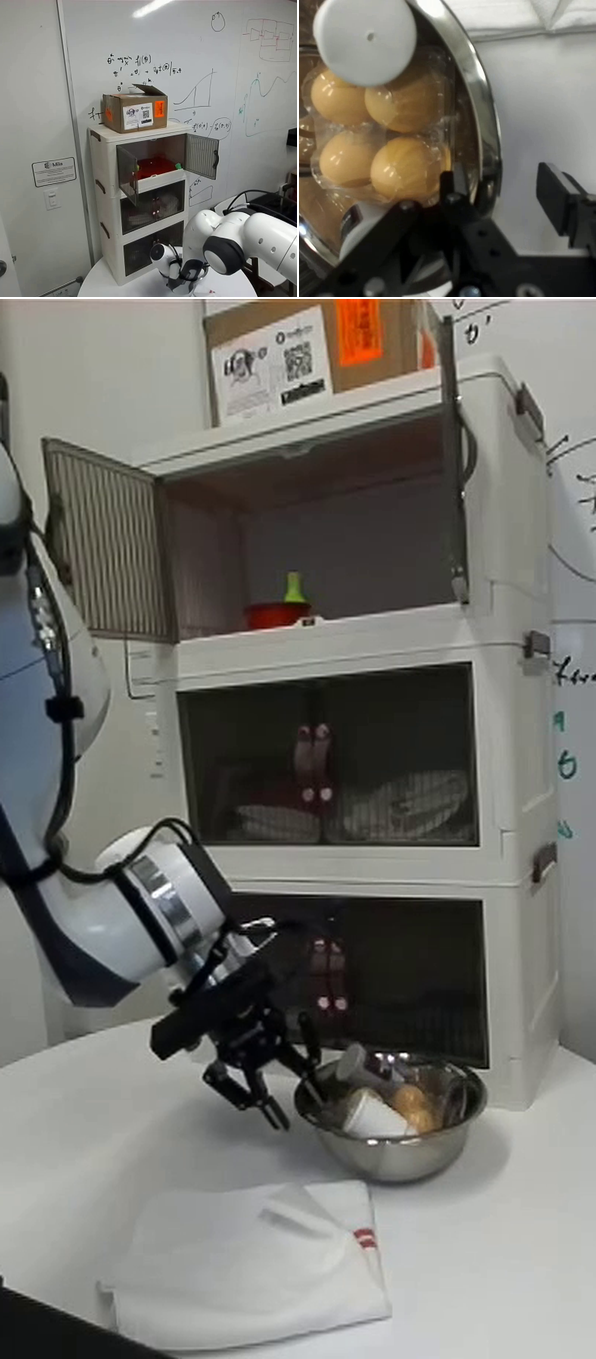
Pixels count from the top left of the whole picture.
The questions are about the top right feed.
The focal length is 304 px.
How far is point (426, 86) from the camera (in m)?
0.172
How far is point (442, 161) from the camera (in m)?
0.189
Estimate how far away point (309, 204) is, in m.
0.239
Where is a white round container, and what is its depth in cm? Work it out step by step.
Location: (366, 41)
Edge pixels: (316, 43), (416, 43)
Span in the image = 416 − 316 = 100 px
True span ≈ 4.5 cm
Depth = focal length × true span ÷ span in the image = 304 × 4.5 ÷ 100 = 13.7 cm
